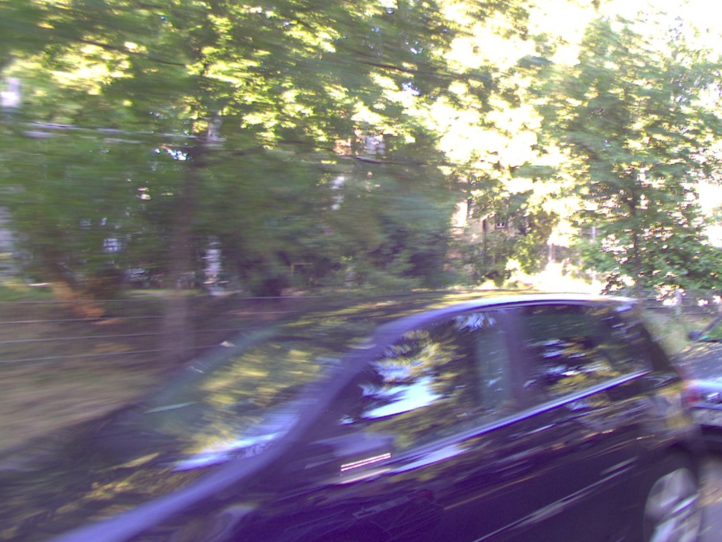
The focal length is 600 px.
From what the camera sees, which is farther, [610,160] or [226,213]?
[610,160]

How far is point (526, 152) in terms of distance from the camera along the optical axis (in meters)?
21.7

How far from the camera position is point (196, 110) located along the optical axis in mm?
5741

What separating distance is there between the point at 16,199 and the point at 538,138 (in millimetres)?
8441

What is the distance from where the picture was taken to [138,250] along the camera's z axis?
676cm

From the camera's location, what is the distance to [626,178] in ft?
33.9

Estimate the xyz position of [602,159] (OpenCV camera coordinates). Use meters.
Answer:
(4.01, -1.78, 9.64)

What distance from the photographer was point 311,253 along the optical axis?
9641mm

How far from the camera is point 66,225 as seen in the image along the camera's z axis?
752 cm

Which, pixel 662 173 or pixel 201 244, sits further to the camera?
pixel 662 173

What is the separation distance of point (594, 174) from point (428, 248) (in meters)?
2.98

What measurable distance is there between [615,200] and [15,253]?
8.85 m

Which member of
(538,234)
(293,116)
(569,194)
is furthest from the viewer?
(538,234)

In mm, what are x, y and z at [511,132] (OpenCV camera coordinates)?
(1356, -1191, 5287)

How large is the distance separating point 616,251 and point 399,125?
44.9ft

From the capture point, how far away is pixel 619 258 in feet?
57.4

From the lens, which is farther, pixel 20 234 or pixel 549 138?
pixel 549 138

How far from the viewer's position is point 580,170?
10.6 metres

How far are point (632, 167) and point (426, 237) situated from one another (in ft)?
12.9

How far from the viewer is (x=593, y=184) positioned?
32.4ft

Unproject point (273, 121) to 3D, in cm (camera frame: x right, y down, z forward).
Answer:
(-70, -119, 508)

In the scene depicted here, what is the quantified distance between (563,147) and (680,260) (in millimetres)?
8030

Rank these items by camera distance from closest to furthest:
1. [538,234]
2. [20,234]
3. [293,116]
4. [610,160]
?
[293,116]
[20,234]
[610,160]
[538,234]
